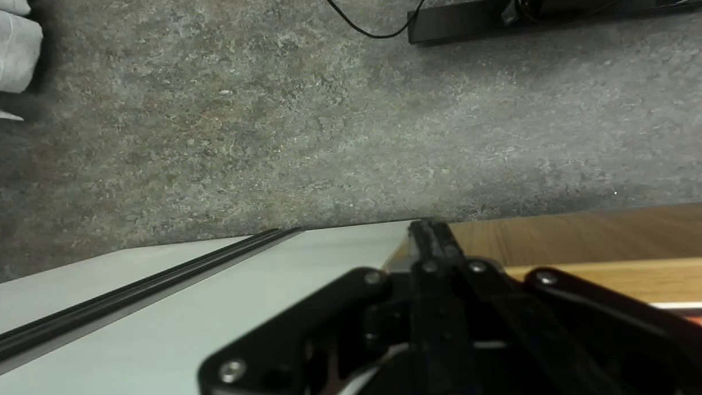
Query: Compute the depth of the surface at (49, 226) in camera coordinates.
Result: 1.49 m
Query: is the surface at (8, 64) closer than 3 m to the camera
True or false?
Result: true
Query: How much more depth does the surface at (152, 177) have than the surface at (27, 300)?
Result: 0.68 m
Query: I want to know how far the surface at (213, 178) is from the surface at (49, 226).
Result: 0.71 m
